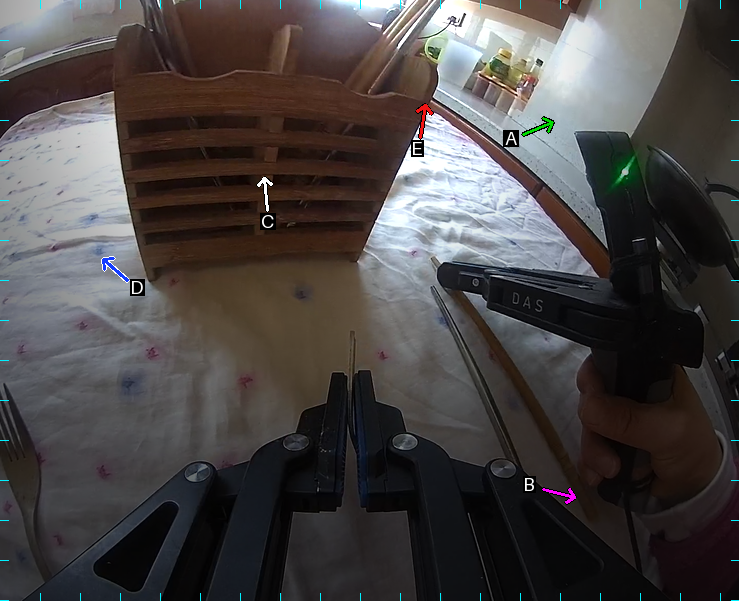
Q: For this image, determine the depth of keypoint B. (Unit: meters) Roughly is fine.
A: 0.15 m.
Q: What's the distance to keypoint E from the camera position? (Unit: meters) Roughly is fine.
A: 0.14 m.
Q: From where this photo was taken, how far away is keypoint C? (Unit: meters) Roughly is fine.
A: 0.14 m.
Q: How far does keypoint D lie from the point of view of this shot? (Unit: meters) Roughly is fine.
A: 0.14 m.
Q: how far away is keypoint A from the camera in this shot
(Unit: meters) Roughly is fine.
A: 0.70 m.
